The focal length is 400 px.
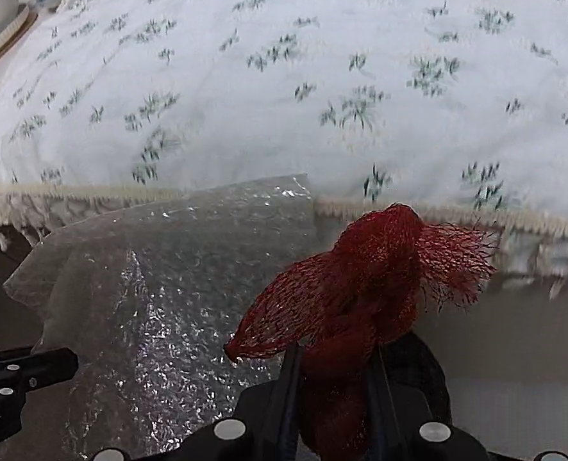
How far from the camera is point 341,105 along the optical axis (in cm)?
23.7

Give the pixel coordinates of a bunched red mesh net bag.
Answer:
[365, 284]

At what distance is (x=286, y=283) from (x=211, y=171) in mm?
125

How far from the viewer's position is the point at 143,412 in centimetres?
19.1

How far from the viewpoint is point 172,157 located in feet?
0.793

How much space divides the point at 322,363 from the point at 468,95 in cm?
20.2

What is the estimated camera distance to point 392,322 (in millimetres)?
111

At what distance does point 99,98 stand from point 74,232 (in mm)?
167

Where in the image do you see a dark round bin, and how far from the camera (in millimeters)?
[410,374], 369 millimeters

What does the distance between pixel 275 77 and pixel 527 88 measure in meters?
0.175

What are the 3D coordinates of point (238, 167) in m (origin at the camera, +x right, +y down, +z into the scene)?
(-0.027, -0.037, 0.228)

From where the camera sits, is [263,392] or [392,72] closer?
[263,392]

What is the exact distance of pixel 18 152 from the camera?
1.004 ft

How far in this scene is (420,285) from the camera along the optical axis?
11.7cm

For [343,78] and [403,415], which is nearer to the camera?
[403,415]

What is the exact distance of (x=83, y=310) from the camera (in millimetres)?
208

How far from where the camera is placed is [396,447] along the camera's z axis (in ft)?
0.220

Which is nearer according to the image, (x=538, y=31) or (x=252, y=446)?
(x=252, y=446)

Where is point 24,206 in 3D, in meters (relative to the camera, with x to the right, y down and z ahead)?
(-0.233, -0.025, 0.297)
